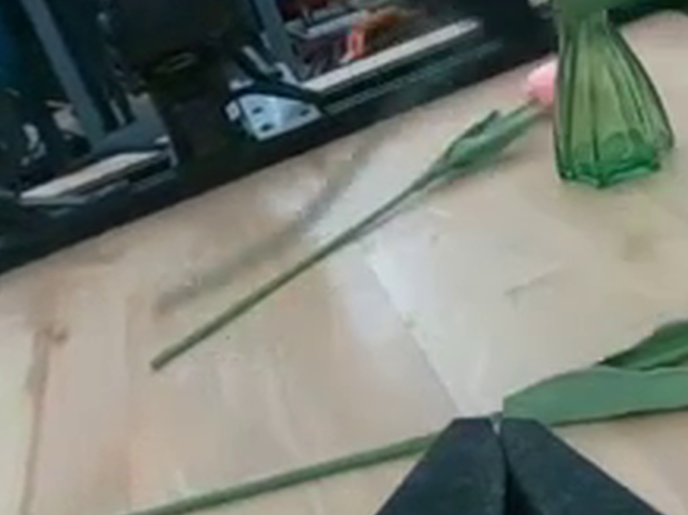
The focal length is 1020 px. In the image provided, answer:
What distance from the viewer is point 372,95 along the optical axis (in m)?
0.760

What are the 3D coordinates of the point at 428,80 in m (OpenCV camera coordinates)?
(0.064, -0.132, 0.759)

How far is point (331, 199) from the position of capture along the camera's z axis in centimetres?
65.4

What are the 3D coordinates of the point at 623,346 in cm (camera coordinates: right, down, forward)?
(11.4, 3.6, 40.5)

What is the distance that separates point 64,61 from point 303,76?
6.862ft

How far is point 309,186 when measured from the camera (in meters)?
0.691

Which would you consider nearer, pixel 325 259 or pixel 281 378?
pixel 281 378

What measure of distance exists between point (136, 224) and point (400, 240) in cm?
25.0

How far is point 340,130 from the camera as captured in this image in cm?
75.7

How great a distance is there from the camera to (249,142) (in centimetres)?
74.8

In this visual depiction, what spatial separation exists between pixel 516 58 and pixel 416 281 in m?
0.307

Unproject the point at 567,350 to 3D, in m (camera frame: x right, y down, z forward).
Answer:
(0.093, 0.039, 0.417)

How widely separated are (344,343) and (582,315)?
116mm

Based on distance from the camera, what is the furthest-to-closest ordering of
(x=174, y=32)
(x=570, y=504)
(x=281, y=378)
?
1. (x=174, y=32)
2. (x=281, y=378)
3. (x=570, y=504)

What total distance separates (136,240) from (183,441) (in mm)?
279

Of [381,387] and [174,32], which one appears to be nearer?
[381,387]

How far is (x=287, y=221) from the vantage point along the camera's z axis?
647 mm

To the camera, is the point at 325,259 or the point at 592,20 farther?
the point at 325,259

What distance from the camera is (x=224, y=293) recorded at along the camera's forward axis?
0.583 meters

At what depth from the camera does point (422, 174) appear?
0.639 m

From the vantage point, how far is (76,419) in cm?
51.4

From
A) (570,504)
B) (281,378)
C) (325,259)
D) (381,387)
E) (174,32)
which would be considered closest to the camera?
(570,504)

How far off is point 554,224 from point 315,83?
0.355 metres
